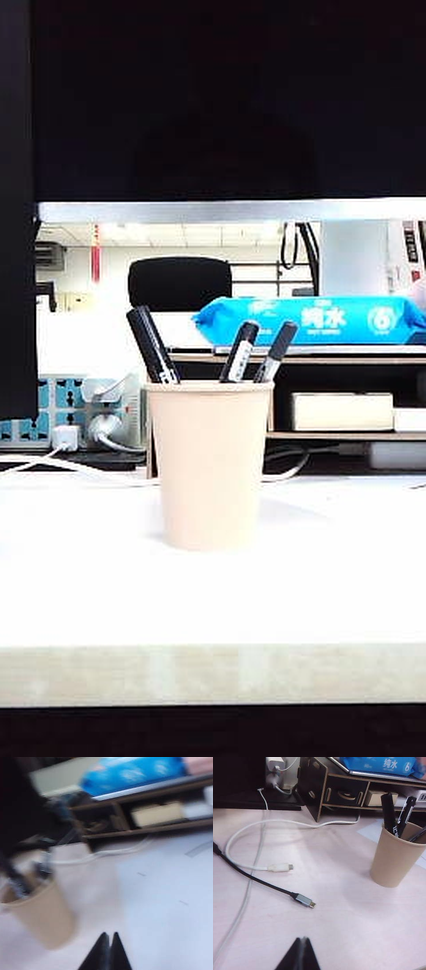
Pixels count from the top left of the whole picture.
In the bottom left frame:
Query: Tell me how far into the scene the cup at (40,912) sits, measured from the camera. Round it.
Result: 33 cm
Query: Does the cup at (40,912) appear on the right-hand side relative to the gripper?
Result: Nope
